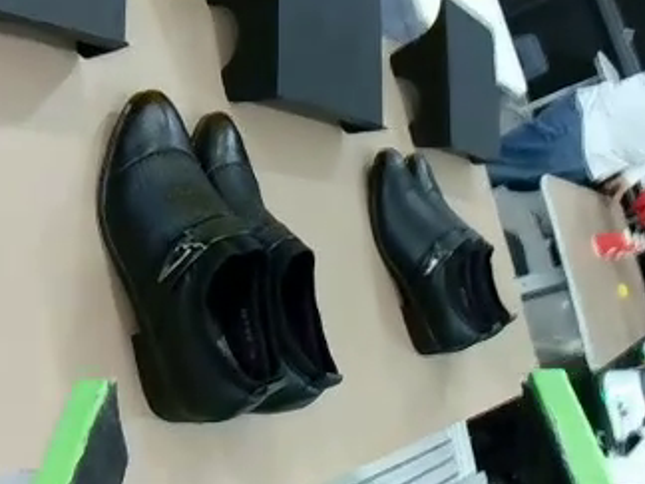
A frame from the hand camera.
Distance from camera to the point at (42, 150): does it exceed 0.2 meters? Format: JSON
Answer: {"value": true}
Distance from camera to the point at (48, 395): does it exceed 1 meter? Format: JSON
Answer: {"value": false}
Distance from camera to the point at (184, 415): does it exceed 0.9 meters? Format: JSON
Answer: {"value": false}
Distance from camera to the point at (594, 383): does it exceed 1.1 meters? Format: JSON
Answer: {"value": true}
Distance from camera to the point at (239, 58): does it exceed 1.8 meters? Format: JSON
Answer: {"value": false}
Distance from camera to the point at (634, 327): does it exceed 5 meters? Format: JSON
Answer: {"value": false}
